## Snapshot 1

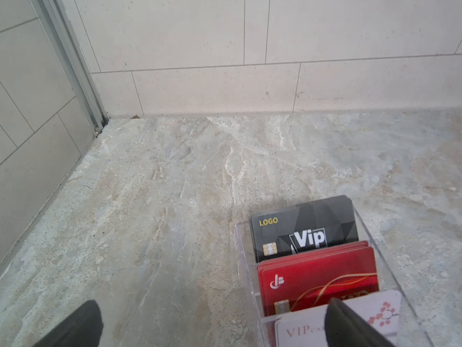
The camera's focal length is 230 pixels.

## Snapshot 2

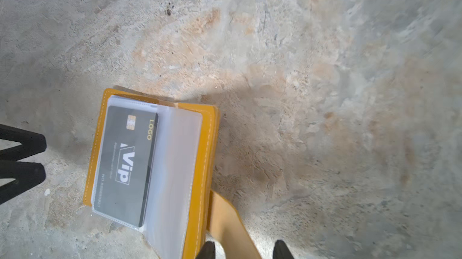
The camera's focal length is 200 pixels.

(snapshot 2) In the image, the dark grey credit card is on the left.
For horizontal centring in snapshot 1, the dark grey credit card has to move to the left.
